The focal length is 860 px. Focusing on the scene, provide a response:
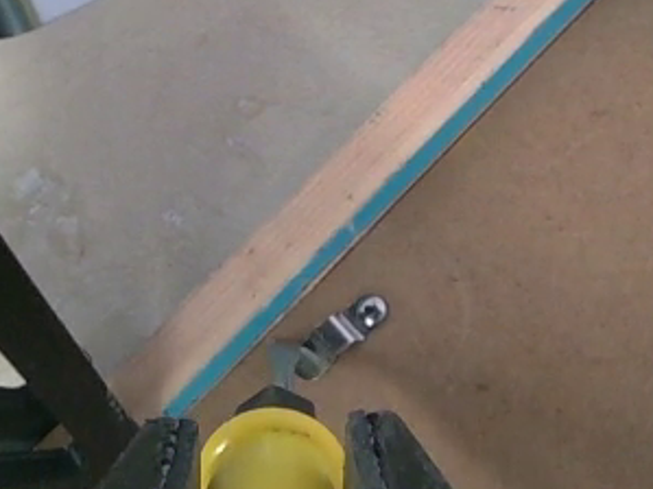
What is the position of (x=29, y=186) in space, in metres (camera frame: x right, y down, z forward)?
(-0.078, -0.015, 0.220)

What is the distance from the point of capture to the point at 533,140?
0.188m

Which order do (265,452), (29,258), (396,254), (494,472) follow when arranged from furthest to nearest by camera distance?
1. (29,258)
2. (396,254)
3. (494,472)
4. (265,452)

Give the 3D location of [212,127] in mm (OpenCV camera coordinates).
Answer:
(-29, -30, 217)

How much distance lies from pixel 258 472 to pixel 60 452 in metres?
0.077

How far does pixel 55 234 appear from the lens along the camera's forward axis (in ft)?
0.697

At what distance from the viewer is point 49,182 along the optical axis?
22.0 cm

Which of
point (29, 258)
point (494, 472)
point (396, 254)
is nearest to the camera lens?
point (494, 472)

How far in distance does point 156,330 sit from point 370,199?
5.7cm

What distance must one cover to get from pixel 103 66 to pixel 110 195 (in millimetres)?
42

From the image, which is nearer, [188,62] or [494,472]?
[494,472]

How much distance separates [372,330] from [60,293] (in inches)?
3.11

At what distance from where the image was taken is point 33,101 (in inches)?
9.16

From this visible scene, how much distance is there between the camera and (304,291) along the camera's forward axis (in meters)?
0.184

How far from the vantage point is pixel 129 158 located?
0.218 metres

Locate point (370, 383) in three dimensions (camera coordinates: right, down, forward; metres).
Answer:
(0.008, 0.027, 0.173)

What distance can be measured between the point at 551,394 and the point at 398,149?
2.39 inches

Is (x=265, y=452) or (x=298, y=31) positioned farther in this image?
(x=298, y=31)

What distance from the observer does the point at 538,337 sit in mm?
171

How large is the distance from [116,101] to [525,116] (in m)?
0.107

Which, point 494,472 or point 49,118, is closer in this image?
point 494,472

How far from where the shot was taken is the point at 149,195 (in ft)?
0.696

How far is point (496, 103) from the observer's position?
0.194m
